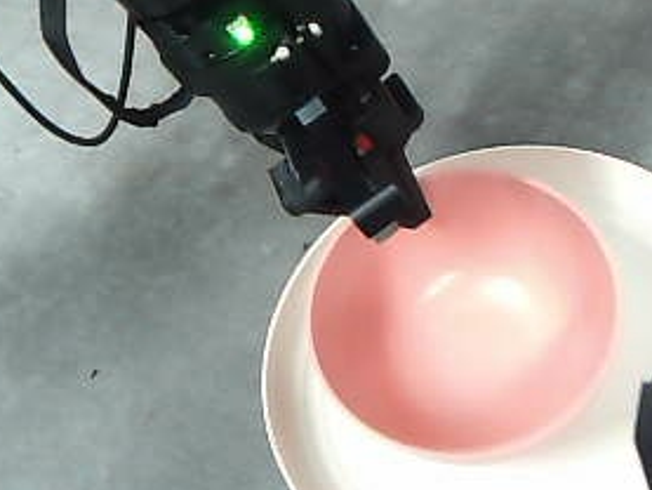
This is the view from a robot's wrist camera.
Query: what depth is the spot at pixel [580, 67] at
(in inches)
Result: 21.0
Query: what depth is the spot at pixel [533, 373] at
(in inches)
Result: 17.6
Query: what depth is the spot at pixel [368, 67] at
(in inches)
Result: 14.2
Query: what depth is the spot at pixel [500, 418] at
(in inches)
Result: 16.9
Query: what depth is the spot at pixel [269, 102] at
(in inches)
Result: 13.8
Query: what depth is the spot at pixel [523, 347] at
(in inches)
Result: 18.0
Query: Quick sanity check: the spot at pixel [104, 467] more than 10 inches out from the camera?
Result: Yes.
